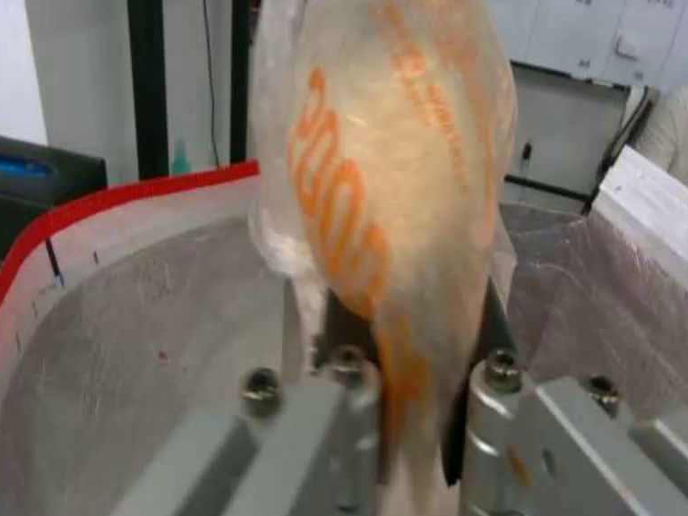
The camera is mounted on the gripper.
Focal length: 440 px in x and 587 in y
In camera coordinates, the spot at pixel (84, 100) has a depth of 747 mm.
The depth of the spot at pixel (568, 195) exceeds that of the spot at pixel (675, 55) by 423 mm.
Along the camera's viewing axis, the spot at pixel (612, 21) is 2405 mm out.
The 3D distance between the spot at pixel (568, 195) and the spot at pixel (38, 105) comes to 2957 mm.
